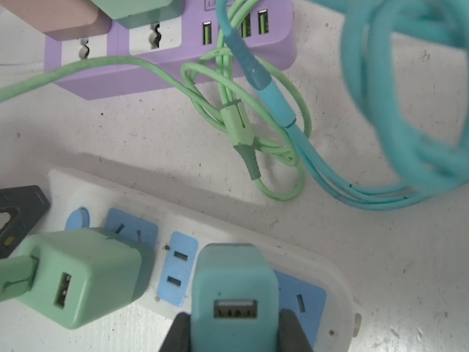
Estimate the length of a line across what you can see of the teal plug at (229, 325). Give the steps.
True span ~ 2.4 cm
Edges: (190, 325), (278, 327)
Apparent span = sqrt((278 - 190)**2 + (327 - 325)**2) = 88 px
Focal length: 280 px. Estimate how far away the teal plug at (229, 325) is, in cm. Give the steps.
Distance from the camera = focal length * true span / apparent span = 280 * 2.4 / 88 = 7.6 cm
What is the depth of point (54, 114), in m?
0.216
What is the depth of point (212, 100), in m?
0.182
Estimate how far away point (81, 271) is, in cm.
11.4
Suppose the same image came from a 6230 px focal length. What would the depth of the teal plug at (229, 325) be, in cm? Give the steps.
Distance from the camera = focal length * true span / apparent span = 6230 * 2.4 / 88 = 169.9 cm
